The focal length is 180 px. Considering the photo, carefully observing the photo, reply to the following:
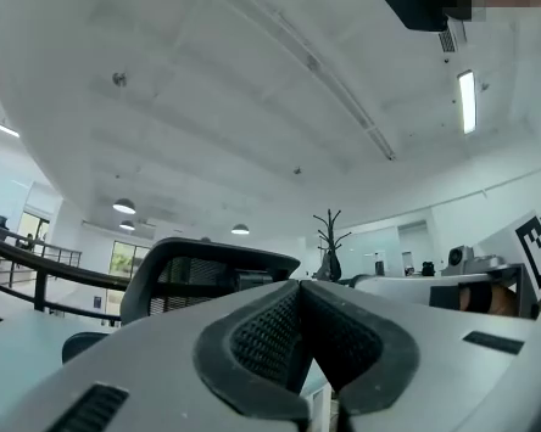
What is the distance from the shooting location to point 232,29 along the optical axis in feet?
6.102

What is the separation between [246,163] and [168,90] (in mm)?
2636

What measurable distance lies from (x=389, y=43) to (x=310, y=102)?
176.1cm

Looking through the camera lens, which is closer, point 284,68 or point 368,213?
point 284,68

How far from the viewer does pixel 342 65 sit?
216.4 centimetres

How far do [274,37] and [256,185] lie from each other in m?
4.345

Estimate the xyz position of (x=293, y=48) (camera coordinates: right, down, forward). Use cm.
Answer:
(24.8, -239.5, 198.5)

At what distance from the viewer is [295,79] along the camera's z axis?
8.624 ft

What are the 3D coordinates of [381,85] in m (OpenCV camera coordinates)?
(1.975, -2.348, 2.443)

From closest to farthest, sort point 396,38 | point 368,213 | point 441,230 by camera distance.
point 396,38
point 441,230
point 368,213

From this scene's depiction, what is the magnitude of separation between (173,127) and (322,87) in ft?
11.149

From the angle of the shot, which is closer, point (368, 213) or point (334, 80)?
point (334, 80)

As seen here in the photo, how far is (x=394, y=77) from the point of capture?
2214 mm

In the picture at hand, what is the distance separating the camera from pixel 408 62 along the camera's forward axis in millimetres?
1873

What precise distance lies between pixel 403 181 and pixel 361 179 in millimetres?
1238

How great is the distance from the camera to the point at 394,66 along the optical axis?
79.42 inches

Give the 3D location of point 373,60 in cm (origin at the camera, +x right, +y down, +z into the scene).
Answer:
(158.5, -248.0, 201.9)

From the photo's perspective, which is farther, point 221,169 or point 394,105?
point 221,169

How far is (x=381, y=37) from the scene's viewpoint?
1623 mm

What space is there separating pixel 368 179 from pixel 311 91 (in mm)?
3144

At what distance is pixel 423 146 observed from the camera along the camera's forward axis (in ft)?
12.105

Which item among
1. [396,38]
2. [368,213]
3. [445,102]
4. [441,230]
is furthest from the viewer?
[368,213]

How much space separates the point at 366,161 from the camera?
472.6cm
